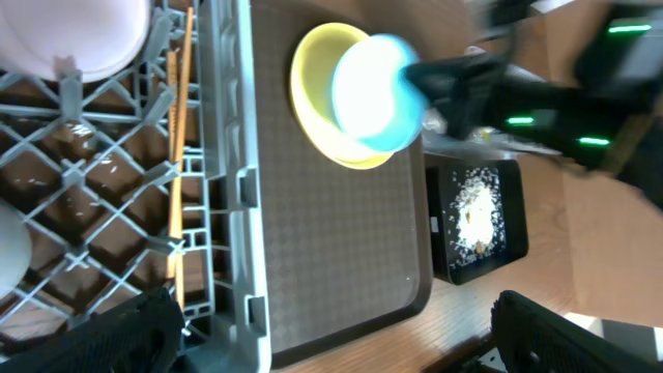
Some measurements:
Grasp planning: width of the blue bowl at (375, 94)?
95 millimetres.

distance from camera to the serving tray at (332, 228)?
409 millimetres.

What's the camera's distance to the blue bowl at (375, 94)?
391 millimetres.

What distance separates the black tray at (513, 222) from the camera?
662 millimetres.

